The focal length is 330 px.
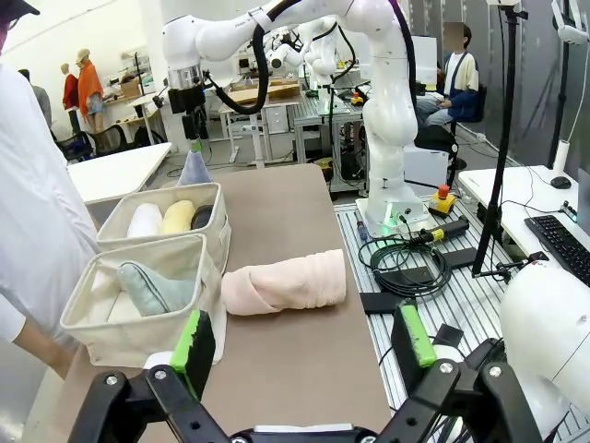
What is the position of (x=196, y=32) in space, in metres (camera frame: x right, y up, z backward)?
(-0.229, 0.452, -0.672)

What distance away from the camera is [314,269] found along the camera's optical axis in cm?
61.4

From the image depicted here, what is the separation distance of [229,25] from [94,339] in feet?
2.342

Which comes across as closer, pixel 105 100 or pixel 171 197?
pixel 171 197

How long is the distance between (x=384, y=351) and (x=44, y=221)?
2.736 ft

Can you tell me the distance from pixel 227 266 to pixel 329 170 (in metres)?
2.270

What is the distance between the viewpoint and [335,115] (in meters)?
2.462

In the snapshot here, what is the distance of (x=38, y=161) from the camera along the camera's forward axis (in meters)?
0.610

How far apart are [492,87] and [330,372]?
3.934 metres

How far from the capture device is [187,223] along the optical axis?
81.3cm

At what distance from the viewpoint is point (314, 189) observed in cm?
103.6

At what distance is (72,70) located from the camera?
3.754 metres

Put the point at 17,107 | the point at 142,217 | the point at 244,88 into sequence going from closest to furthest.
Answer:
1. the point at 17,107
2. the point at 142,217
3. the point at 244,88

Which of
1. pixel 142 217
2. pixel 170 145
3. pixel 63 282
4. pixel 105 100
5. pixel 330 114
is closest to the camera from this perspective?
pixel 63 282

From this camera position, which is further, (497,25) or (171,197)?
(497,25)

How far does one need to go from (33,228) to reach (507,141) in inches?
40.75

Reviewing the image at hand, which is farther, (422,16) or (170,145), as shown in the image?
(422,16)

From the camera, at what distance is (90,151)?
371.0 centimetres

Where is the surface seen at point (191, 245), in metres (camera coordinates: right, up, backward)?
(-0.208, -0.041, -0.652)

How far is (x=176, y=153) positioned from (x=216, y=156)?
0.695m

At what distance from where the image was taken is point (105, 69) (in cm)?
389.4

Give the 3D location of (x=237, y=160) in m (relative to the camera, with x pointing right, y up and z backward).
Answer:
(-0.726, 0.831, -4.159)

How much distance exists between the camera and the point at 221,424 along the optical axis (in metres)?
0.446
